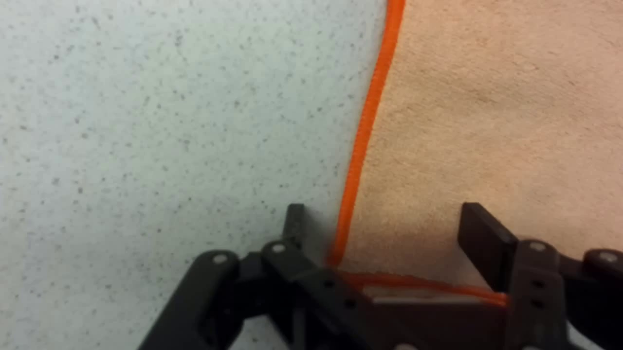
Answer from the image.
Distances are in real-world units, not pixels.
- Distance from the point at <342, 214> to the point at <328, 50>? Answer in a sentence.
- The vector from the point at <328, 50> to the point at <342, 214> has a length of 0.074 m.
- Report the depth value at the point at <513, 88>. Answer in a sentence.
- The range from the camera to the point at <513, 88> is 0.166 m.
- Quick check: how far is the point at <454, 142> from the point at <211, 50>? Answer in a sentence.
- The segment joining the point at <454, 142> and the point at <211, 50> has a length of 0.116 m.
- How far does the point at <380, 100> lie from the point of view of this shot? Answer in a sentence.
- Seen from the camera, the point at <380, 100> lies at a depth of 0.158 m.
